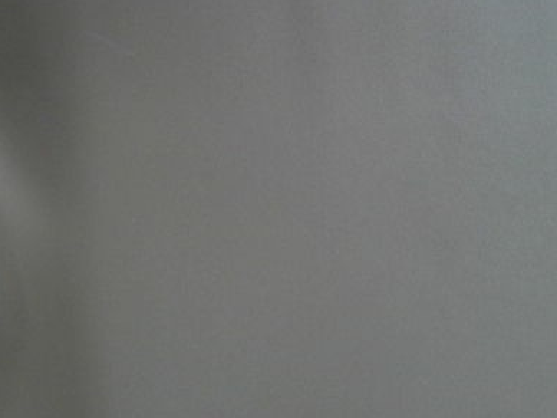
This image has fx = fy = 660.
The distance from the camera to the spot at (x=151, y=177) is 32.8 centimetres.
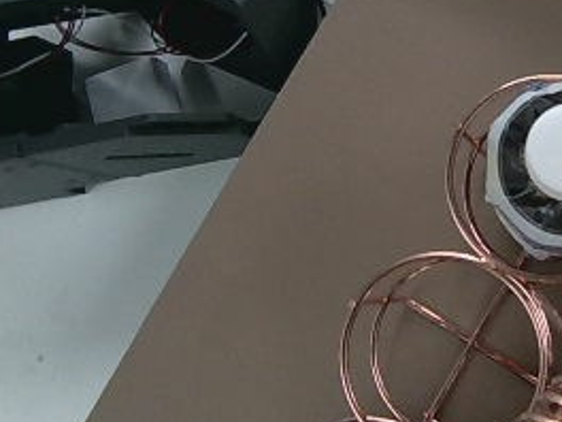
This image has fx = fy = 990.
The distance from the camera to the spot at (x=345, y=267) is 53.8 centimetres.
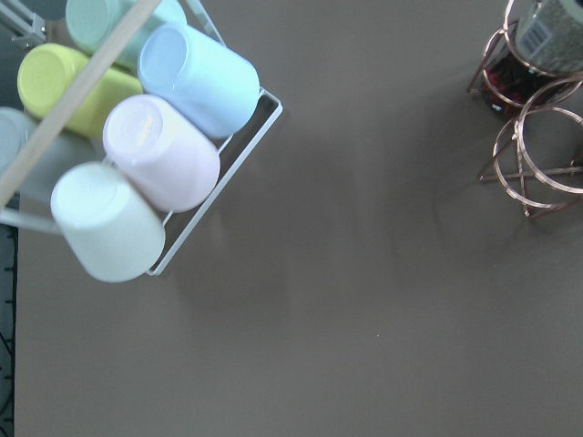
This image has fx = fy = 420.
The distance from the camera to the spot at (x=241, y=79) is 32.3 centimetres.
